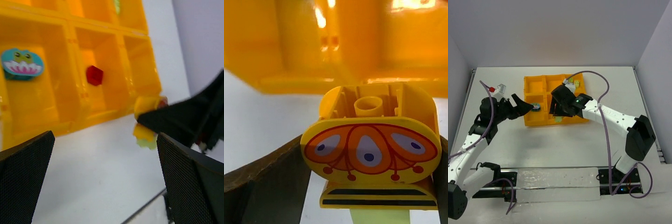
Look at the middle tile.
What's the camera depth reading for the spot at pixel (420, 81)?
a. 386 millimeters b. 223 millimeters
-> b
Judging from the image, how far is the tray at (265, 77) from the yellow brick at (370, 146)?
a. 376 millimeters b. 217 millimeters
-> b
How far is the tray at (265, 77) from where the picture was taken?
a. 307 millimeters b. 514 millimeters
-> a
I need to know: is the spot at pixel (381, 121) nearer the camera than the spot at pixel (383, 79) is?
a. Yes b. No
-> a
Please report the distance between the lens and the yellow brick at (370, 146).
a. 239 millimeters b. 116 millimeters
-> b
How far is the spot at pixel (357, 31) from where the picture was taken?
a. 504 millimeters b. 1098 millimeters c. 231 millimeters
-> c
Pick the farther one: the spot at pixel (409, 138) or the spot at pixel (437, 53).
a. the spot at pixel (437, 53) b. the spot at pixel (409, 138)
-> a
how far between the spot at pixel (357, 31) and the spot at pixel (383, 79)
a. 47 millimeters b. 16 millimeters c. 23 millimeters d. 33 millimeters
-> a
